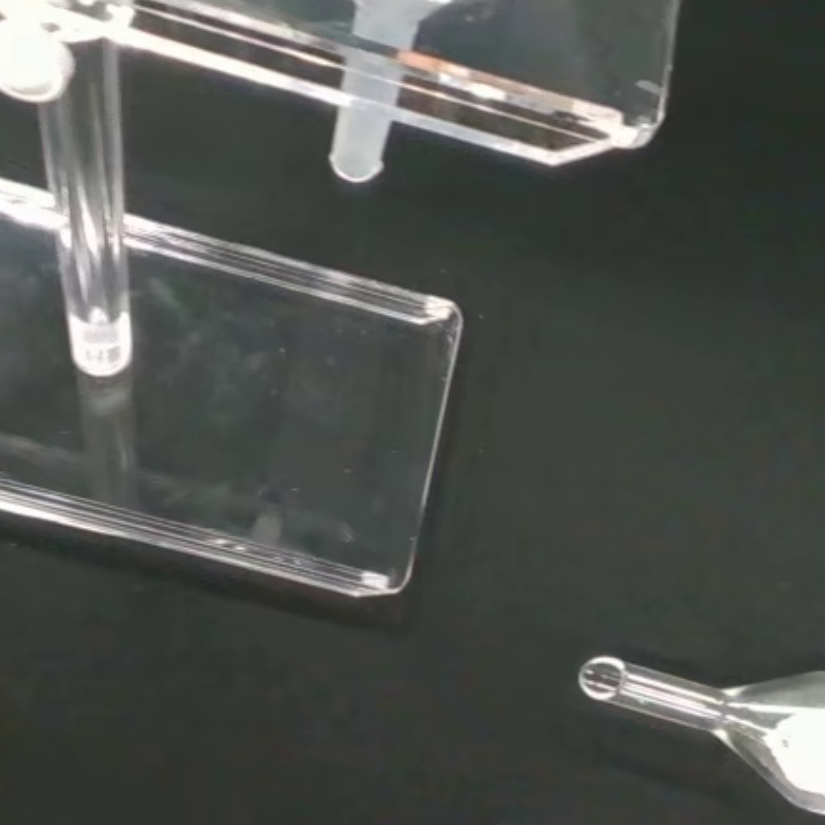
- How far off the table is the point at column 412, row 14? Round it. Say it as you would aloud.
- Eighteen centimetres.
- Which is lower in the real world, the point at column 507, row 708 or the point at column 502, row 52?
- The point at column 507, row 708.
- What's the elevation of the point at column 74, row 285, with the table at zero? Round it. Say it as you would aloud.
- Five centimetres.
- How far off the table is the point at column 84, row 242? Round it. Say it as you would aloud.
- Seven centimetres.
